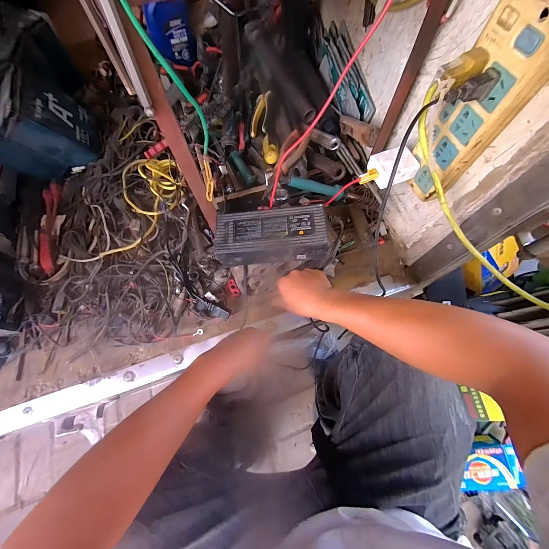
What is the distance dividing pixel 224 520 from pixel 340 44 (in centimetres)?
83.8

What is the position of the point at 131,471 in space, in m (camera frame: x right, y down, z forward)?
(-0.135, 0.187, 0.230)

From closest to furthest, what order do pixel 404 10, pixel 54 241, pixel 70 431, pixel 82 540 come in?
pixel 82 540 < pixel 404 10 < pixel 70 431 < pixel 54 241

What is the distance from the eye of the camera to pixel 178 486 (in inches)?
12.41

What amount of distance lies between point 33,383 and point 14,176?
1.617 feet

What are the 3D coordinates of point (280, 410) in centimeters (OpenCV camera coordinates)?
(1.7, 40.8, 72.6)

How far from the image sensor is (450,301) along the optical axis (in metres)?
0.604

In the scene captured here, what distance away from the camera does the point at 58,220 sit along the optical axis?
0.586 metres

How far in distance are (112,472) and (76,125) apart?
770 millimetres

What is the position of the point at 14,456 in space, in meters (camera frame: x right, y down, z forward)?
(-0.747, 0.524, 0.696)

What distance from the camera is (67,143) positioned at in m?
0.588

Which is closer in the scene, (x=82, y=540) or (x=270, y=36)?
(x=82, y=540)

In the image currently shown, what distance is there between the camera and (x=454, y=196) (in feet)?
1.241

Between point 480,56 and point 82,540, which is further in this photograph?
point 480,56

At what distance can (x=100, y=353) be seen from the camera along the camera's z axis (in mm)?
500

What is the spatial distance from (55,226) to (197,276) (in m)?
0.374

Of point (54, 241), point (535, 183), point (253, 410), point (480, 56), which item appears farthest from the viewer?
point (253, 410)

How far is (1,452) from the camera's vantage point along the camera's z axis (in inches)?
27.58

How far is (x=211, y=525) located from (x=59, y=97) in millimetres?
932

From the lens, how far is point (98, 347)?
0.503 meters

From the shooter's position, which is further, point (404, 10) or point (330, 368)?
point (330, 368)

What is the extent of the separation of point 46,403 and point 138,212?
0.432m

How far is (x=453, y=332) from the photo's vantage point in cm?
25.2
